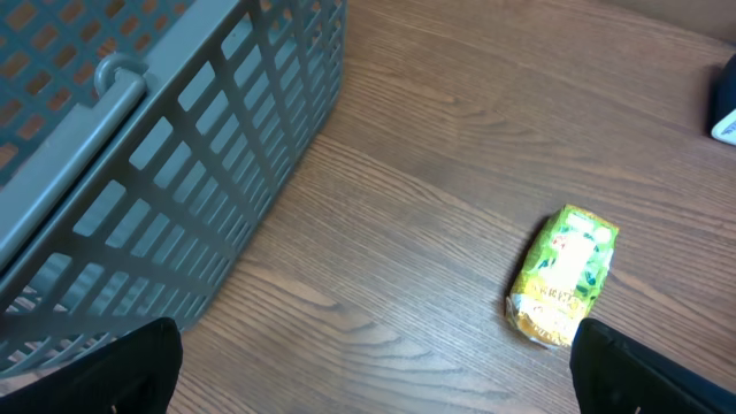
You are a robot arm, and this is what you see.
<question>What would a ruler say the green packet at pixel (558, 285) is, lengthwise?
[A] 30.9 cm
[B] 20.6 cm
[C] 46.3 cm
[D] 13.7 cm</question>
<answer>[D] 13.7 cm</answer>
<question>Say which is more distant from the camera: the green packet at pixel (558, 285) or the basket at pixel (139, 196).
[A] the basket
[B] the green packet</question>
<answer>[B] the green packet</answer>
